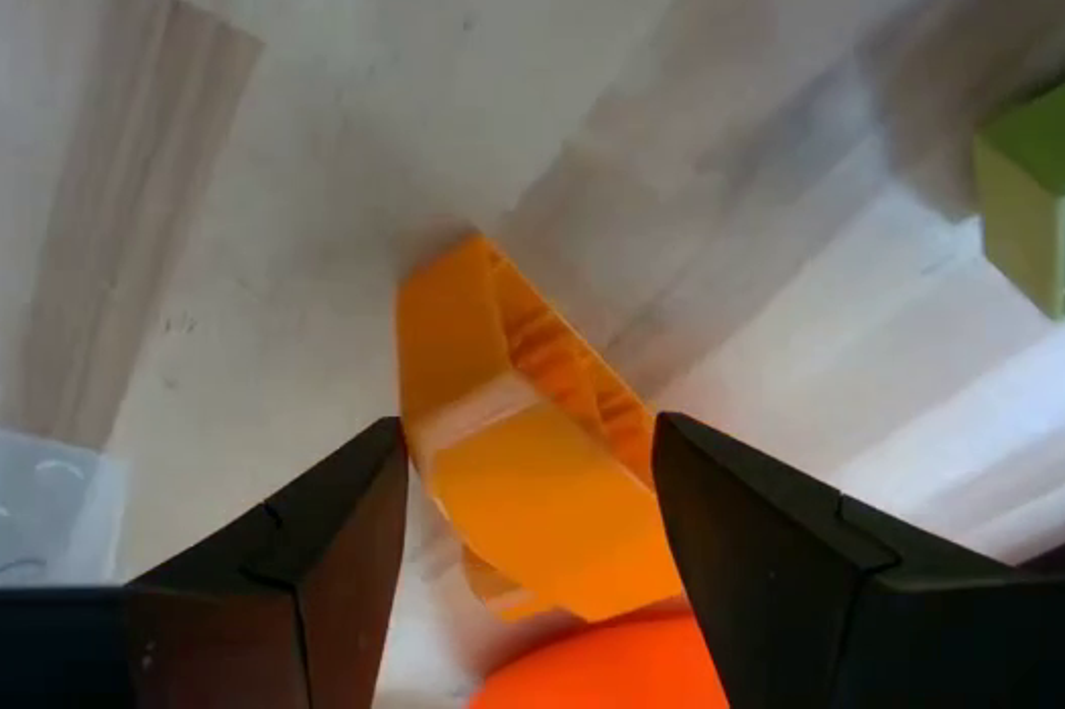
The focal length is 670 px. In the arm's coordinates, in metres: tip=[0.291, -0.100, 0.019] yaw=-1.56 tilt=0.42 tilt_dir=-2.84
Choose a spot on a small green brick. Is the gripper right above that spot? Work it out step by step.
Small green brick: at (1057, 147)
Where the gripper would land: (547, 451)
Offset right in the picture ≈ 0.074 m
Offset up in the picture ≈ 0.044 m
Picture right, in the arm's axes = (cos(yaw), sin(yaw)) = (cos(-1.56), sin(-1.56)) = (0.011, -1.000)
Picture up, in the arm's axes = (-sin(yaw), cos(yaw)) = (1.000, 0.011)
Move = offset right * picture right + offset up * picture up = 0.074 * (0.011, -1.000) + 0.044 * (1.000, 0.011) = (0.045, -0.074) m
New position = tip + move = (0.291, -0.100) + (0.045, -0.074) = (0.336, -0.174) m
Distance to move = sqrt(0.045^2 + (-0.074)^2) = 0.087 m
Lined up (within 0.02 m)? 0.087 >= 0.02, so no
